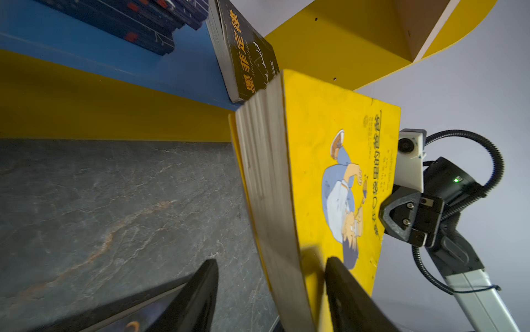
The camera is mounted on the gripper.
Best lateral move for the gripper to clear the black book @ (245, 56): right.
The vertical direction in the picture that takes the black book @ (245, 56) to the yellow book @ (315, 135) is down.
With respect to the yellow book @ (315, 135), the fingertips show up on the left side of the frame.
